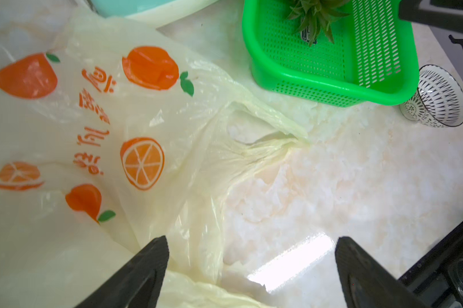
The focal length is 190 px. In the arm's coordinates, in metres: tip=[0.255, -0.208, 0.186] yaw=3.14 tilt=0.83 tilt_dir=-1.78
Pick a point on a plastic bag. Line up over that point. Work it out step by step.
Plastic bag: at (137, 150)
Going straight down, the gripper lands at: (220, 226)
Gap right in the image ≈ -0.093 m
Gap up in the image ≈ 0.073 m
Image right, in the arm's axes = (cos(yaw), sin(yaw)) = (cos(3.14), sin(3.14)) = (-1.000, 0.002)
Image up, in the arm's axes = (-sin(yaw), cos(yaw)) = (-0.002, -1.000)
Move = gap right * image right + gap up * image up = -0.093 * (-1.000, 0.002) + 0.073 * (-0.002, -1.000) = (0.093, -0.073) m
Target = tip + move = (0.255, -0.208) + (0.093, -0.073) = (0.348, -0.281) m
Distance to move = sqrt(0.093^2 + (-0.073)^2) = 0.118 m
Lined up already (within 0.02 m)? 0.118 >= 0.02, so no
